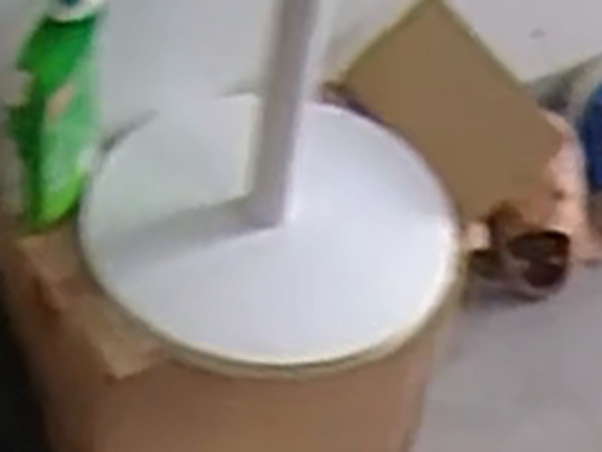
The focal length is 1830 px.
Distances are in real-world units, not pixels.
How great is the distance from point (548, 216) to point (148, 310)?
1.735 ft

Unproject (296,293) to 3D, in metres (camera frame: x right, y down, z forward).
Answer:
(-0.004, 0.051, 1.398)

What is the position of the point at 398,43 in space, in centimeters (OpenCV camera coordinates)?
(8.4, -15.8, 161.5)

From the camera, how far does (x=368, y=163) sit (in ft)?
4.92

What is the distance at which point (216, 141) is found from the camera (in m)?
1.65

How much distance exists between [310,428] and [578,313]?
0.54 metres

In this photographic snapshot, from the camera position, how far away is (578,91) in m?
1.82

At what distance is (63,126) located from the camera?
1.38 metres

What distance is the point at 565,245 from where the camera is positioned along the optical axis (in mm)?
1846

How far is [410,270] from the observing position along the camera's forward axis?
56.15 inches

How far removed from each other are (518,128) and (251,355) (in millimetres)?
417

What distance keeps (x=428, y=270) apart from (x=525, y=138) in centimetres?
29.0

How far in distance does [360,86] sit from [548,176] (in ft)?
0.65

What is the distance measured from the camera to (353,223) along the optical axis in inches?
57.04

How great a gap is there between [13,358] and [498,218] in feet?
1.54

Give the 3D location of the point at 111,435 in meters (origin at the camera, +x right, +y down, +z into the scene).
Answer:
(-0.146, 0.162, 1.403)

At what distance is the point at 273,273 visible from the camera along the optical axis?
4.652ft

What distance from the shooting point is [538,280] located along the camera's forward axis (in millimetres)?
1868
